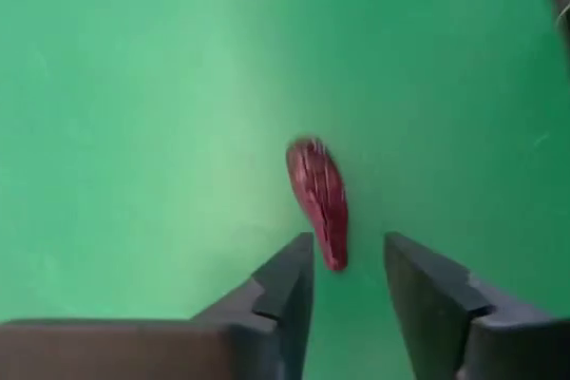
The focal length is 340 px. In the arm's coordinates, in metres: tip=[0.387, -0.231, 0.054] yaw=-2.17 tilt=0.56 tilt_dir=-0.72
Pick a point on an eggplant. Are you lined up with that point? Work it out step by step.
Eggplant: pixel (319, 201)
Spot straight below the gripper: (332, 257)
Offset right in the picture ≈ -0.007 m
Offset up in the picture ≈ 0.024 m
Picture right, in the arm's axes = (cos(yaw), sin(yaw)) = (cos(-2.17), sin(-2.17)) = (-0.564, -0.826)
Picture up, in the arm's axes = (-sin(yaw), cos(yaw)) = (0.826, -0.564)
Move = offset right · picture right + offset up · picture up = -0.007 · (-0.564, -0.826) + 0.024 · (0.826, -0.564) = (0.024, -0.008) m
New position = tip + move = (0.387, -0.231) + (0.024, -0.008) = (0.411, -0.239) m
Length of the move = √(0.024² + (-0.008)²) = 0.025 m
Lined up (within 0.02 m)? 0.025 ≥ 0.02, so no
